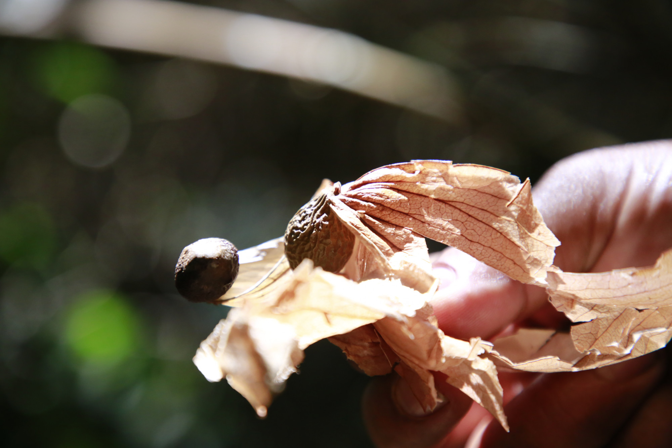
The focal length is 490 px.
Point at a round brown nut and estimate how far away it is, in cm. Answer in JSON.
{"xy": [318, 237], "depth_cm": 10.3}
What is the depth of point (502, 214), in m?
0.095
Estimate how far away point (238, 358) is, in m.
0.079
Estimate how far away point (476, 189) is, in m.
0.096
